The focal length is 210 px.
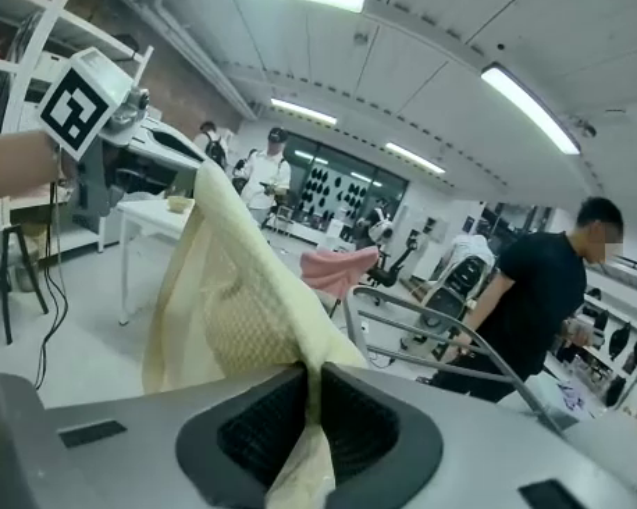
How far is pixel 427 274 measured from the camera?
5.310 meters

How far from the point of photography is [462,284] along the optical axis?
1.665 meters

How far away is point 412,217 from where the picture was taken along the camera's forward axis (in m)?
4.988

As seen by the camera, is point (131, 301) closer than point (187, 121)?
Yes

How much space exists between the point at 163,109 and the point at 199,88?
893 millimetres

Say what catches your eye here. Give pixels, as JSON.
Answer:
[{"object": "cloth", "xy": [237, 313]}]

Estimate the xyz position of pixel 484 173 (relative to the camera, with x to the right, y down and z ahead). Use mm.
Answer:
(3085, -1535, 3174)

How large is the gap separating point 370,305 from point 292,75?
3.836 metres

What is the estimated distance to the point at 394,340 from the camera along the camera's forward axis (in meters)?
2.265

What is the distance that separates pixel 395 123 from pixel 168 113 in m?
3.537

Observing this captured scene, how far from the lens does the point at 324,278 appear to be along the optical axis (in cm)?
208.5

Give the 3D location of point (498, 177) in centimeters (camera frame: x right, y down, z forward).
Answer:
(327.2, -143.0, 301.2)

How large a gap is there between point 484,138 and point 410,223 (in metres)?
2.870

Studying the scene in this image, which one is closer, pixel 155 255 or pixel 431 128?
pixel 155 255

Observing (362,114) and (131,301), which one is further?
(362,114)

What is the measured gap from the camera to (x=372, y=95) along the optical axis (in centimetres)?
263.9

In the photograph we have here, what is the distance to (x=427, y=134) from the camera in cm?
302.2

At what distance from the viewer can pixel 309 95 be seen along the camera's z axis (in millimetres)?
2956
